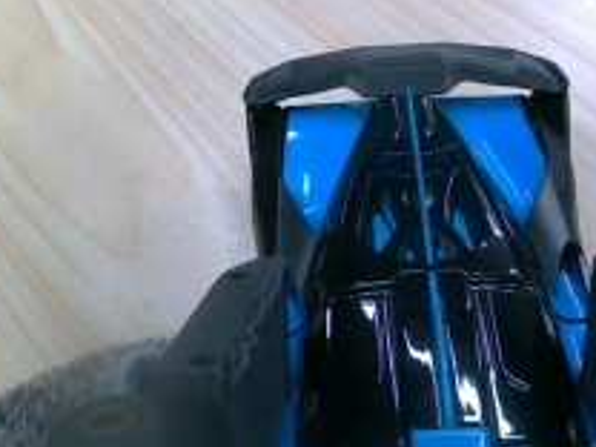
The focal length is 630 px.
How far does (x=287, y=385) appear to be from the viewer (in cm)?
8.9

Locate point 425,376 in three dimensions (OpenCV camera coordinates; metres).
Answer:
(0.017, 0.021, 0.082)

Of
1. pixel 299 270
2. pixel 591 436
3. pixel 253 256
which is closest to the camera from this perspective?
pixel 591 436

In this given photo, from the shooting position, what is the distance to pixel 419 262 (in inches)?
3.61

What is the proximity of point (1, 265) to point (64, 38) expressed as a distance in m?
0.084

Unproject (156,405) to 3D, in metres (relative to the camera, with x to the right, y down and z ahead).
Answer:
(-0.014, 0.019, 0.065)

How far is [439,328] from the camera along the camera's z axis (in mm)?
85

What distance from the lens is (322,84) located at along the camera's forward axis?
121 millimetres

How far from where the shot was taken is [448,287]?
0.289 feet

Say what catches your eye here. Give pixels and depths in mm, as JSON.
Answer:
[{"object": "glossy blue-and-black toy car", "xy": [419, 282], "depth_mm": 89}]

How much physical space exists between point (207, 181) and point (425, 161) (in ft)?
0.250

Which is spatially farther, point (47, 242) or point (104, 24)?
point (104, 24)

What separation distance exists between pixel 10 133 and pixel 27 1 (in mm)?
61

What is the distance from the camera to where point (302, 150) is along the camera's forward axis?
4.49 inches

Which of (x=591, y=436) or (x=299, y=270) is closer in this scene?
(x=591, y=436)

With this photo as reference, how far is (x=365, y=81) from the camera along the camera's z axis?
0.121 metres

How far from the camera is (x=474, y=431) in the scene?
0.077m

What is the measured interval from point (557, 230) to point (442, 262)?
0.021 m
